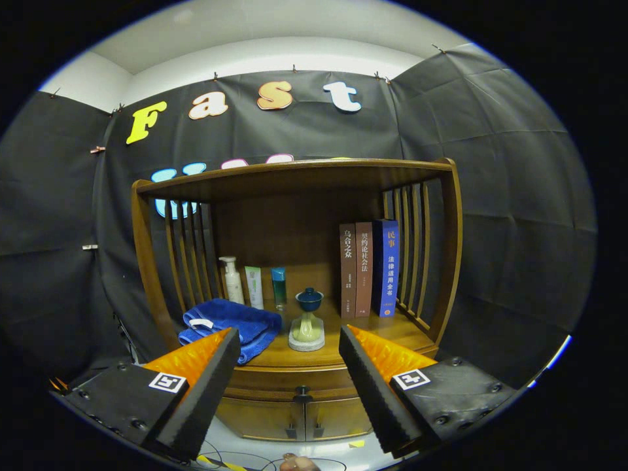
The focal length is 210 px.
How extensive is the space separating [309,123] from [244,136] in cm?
36.1

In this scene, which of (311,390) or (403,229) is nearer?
(311,390)

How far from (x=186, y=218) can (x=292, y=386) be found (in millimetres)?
489

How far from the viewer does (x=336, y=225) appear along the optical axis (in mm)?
643

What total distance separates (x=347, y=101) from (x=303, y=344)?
1.40m

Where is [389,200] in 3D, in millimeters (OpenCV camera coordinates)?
(233, -123, 623)

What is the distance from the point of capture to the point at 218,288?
0.58 m

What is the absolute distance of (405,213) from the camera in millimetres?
497

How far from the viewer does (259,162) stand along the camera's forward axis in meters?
0.98

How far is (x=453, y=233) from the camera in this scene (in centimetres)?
30.8

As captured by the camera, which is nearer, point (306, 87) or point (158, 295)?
point (158, 295)

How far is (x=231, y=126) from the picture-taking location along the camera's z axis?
0.95 m

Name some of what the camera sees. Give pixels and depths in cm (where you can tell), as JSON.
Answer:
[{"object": "small dark knob", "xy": [301, 394], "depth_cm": 25.3}, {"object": "teal bottle", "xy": [279, 287], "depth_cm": 55.9}, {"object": "white pump bottle", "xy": [232, 280], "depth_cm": 54.5}, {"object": "bench", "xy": [389, 330], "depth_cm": 41.3}, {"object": "folded blue towel", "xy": [232, 324]}, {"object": "wooden cabinet", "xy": [298, 261], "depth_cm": 64.5}]

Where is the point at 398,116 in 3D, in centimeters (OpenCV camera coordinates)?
(57.1, -88.0, 109.6)

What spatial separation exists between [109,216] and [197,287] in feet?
3.19

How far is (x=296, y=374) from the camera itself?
0.28 meters

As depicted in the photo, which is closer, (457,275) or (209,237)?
(457,275)

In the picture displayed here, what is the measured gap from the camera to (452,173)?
11.51 inches
